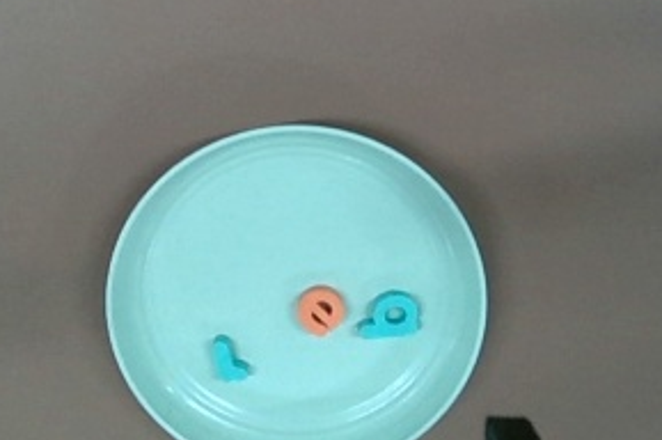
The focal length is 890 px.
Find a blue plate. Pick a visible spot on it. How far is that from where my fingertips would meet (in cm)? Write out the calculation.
Where the fingertips would meet: pixel (231, 436), depth ≈ 16.4 cm
Blue plate: pixel (280, 211), depth ≈ 46.9 cm
Forward = object depth − fingertip depth = 46.9 − 16.4 = 30.5 cm
Right of the fingertips ≈ 0.6 cm
Down from the fingertips ≈ -0.8 cm
Distance = √(forward² + right² + down²) = √(30.5² + 0.6² + (-0.8)²) = 30.5 cm
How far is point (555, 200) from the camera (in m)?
0.470
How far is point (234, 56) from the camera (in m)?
0.456
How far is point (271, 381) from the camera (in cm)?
49.1
